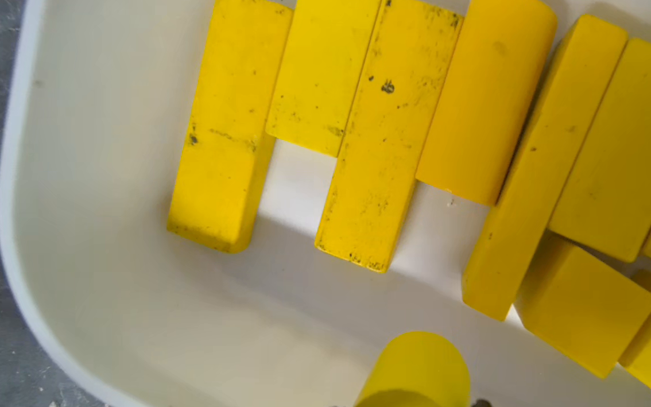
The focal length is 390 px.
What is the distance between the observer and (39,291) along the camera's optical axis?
127mm

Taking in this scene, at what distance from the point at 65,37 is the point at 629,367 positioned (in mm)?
196

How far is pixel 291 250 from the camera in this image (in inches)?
6.64

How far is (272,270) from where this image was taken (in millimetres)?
171

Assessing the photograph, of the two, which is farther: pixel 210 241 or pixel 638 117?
pixel 210 241

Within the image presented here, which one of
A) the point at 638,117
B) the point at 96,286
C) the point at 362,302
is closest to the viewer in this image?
the point at 638,117

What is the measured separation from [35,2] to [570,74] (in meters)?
0.154

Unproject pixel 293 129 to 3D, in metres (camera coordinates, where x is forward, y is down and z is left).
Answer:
(0.149, -0.025, 0.010)

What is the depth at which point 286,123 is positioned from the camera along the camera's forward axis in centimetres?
15.0

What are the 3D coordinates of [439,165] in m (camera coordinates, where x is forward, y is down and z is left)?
(0.123, -0.012, -0.038)

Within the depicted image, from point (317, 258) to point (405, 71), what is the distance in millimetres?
78

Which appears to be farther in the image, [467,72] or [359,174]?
[359,174]

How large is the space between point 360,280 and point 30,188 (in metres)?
0.110

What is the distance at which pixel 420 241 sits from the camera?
5.99 inches

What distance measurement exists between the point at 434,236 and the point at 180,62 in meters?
0.117

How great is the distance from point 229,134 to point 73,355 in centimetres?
8.1

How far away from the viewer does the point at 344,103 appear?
14.3 cm

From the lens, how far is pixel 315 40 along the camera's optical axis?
14.5cm

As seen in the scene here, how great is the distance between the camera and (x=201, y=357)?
0.445 feet

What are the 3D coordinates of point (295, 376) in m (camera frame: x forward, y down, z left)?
(0.138, 0.057, 0.009)

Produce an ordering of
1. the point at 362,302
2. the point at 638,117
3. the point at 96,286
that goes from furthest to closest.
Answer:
the point at 362,302 → the point at 96,286 → the point at 638,117

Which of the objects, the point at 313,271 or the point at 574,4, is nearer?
the point at 574,4

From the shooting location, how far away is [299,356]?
0.147 metres
